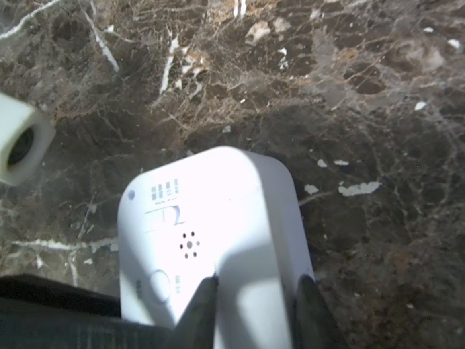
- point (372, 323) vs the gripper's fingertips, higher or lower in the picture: lower
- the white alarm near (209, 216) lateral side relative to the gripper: left
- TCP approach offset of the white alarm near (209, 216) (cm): 1.7
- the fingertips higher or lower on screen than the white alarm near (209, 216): lower
